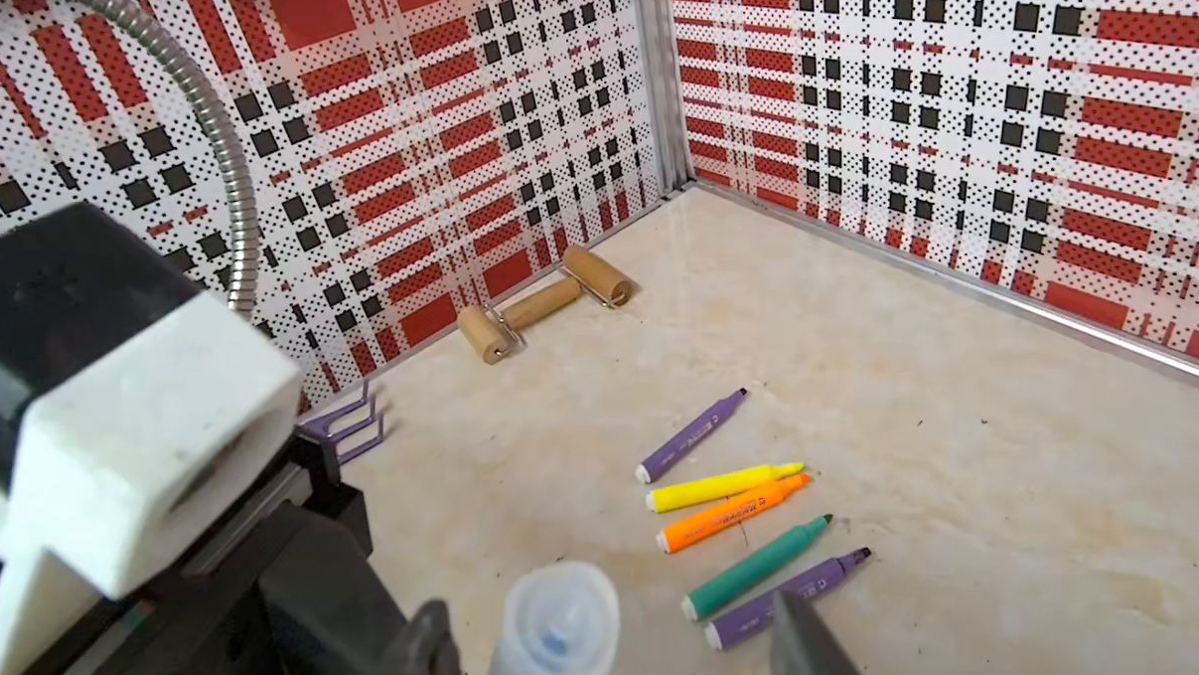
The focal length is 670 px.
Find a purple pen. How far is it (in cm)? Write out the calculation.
Position in the image: (823, 578)
Opposite edges: (708, 641), (869, 550)
Apparent size = √((869 − 708)² + (641 − 550)²) = 185 px
True size ≈ 12.3 cm
Distance from the camera = focal length × true size ÷ apparent size = 670 × 12.3 ÷ 185 = 44.5 cm
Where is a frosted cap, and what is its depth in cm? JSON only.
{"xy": [558, 586], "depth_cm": 8.7}
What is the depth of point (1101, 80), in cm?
53.3
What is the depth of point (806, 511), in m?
0.491
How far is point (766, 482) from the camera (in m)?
0.508
